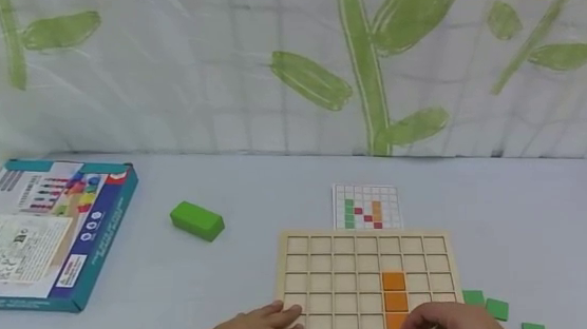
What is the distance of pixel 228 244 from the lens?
2.089ft

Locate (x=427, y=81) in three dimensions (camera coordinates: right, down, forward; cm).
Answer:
(17.0, -11.6, 62.1)

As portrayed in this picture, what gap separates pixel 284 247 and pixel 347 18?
0.315 meters

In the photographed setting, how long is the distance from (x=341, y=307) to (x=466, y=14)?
1.295ft

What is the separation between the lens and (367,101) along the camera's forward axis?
0.678 m

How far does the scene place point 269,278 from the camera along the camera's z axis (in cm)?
59.7

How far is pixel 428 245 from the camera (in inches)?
24.65

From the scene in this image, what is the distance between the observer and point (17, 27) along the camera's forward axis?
1.915 ft

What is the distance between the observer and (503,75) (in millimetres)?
637

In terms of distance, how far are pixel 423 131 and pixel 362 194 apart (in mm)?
130

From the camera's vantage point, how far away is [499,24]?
0.571 m

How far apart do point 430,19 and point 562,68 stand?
210mm

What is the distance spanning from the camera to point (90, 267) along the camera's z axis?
0.598 m

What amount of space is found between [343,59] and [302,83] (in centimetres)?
6.6

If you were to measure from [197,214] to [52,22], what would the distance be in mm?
286

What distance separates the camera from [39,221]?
2.097 feet

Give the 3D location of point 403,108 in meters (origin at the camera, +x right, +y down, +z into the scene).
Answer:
(0.148, -0.084, 0.660)

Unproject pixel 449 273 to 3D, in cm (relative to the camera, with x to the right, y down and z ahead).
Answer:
(19.3, 14.9, 59.8)

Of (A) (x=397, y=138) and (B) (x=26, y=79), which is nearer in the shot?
(B) (x=26, y=79)
